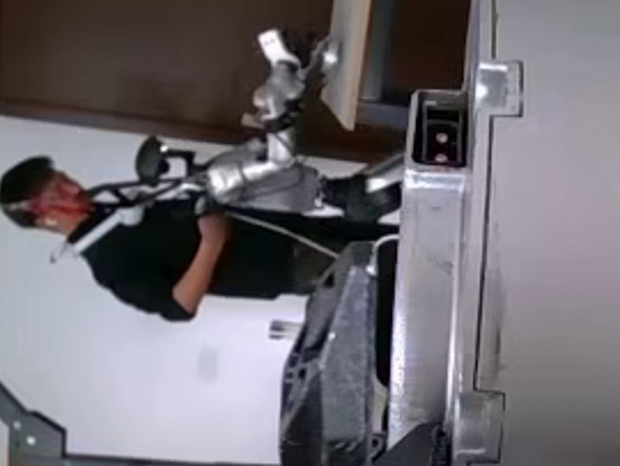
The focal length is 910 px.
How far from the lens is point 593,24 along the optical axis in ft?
0.324

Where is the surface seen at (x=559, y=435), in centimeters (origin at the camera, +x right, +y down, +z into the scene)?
(2.4, 1.9, 8.4)

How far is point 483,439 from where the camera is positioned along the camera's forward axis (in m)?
0.085

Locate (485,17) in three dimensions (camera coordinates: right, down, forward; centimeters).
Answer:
(2.0, -2.4, 10.0)

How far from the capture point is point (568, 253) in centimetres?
8.5

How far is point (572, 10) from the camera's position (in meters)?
0.101

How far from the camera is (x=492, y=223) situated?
8.6 cm

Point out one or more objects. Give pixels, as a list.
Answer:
- lid [442, 294]

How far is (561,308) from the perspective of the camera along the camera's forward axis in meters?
0.084

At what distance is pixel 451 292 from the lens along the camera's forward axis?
97mm

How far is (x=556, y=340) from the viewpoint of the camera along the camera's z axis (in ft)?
0.274

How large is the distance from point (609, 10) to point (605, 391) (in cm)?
4.4
